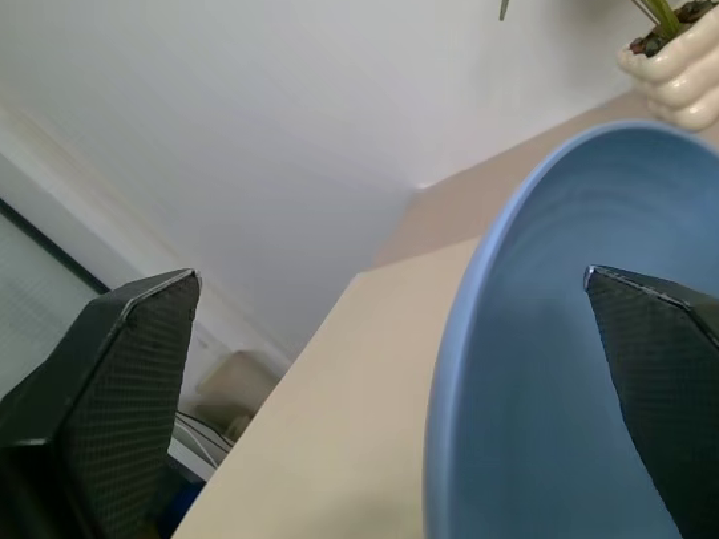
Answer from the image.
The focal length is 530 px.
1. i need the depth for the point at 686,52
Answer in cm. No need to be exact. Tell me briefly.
Measured from the camera, the point at 686,52 is 44cm away.
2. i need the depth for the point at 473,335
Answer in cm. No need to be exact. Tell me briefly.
Measured from the camera, the point at 473,335 is 9cm away.
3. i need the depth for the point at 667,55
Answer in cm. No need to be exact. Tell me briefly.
Measured from the camera, the point at 667,55 is 44cm away.
